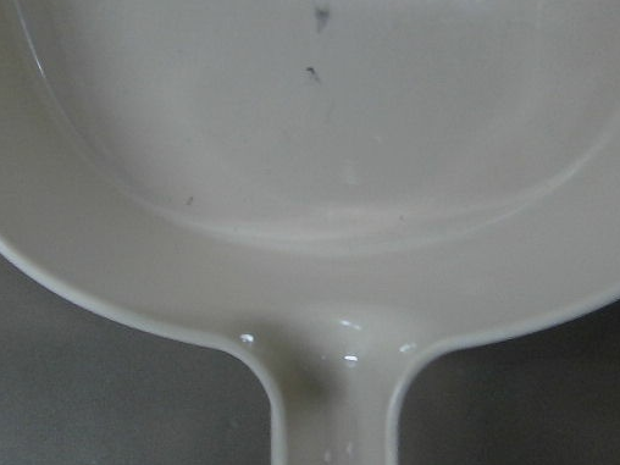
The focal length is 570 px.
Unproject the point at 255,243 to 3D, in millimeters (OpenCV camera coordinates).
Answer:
(-18, 4, 189)

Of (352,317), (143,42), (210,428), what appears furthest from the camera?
(210,428)

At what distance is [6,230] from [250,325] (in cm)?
7.2

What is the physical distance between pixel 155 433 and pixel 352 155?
5.37 inches

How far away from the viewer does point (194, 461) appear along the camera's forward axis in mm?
227

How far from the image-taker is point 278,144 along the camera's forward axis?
0.188 metres

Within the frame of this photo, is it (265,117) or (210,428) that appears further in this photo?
(210,428)

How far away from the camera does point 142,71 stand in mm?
185

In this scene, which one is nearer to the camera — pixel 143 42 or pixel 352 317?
pixel 352 317

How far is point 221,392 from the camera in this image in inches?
8.63

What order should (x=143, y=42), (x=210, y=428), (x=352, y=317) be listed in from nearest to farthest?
(x=352, y=317), (x=143, y=42), (x=210, y=428)

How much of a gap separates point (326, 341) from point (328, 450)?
30 mm

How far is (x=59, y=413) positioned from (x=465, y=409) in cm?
16.2

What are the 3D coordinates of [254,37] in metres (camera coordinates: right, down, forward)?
(-0.018, -0.061, 0.181)

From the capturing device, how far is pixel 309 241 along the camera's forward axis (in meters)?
0.189

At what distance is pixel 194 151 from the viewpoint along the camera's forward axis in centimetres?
19.0

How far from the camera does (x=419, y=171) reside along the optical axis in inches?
7.36

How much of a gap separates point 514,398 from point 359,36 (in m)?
0.142

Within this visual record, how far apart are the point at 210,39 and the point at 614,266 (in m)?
0.136

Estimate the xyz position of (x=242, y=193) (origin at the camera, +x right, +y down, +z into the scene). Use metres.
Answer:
(-0.023, -0.013, 0.191)

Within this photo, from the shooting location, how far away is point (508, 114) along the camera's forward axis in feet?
0.599

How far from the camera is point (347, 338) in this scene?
0.160 m
